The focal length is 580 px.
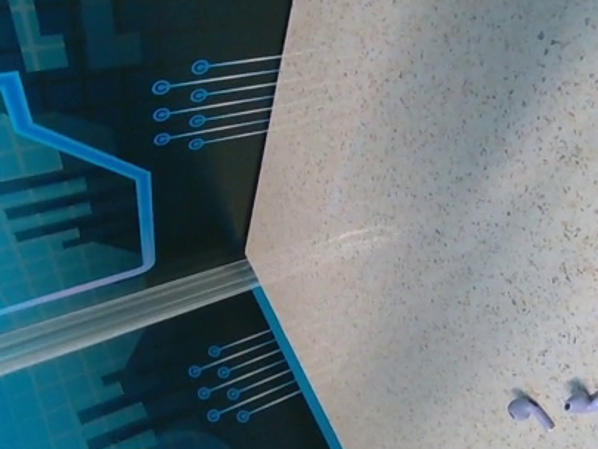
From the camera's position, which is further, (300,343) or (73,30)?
(300,343)

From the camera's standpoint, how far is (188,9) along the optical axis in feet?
1.723

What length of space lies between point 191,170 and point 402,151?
32.5cm

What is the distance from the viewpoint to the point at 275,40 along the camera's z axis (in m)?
0.597

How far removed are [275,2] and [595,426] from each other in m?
0.448

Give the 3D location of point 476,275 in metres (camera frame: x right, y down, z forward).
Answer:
(0.130, 0.037, 0.415)

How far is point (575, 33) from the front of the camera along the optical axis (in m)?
0.295

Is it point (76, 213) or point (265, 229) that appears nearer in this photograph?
point (76, 213)

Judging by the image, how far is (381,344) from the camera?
0.578 meters

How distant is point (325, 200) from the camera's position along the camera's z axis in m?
0.607

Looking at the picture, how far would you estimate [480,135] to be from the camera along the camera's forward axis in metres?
0.375

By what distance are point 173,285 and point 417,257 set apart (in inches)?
20.51

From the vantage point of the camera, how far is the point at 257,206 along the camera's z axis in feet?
2.622

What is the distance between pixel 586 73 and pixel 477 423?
29.4 cm

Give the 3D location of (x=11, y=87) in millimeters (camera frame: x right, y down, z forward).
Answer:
(-246, -116, 516)

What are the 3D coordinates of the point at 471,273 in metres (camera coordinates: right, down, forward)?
(0.128, 0.037, 0.420)

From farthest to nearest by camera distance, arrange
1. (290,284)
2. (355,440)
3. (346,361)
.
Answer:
1. (290,284)
2. (355,440)
3. (346,361)

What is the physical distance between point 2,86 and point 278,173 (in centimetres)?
30.2

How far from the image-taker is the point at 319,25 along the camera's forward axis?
1.721ft

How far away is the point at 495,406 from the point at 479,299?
0.297ft

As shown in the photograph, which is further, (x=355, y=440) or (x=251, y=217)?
(x=251, y=217)

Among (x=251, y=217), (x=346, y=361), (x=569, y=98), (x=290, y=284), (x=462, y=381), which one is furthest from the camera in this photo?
(x=251, y=217)

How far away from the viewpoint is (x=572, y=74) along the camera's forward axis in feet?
0.991
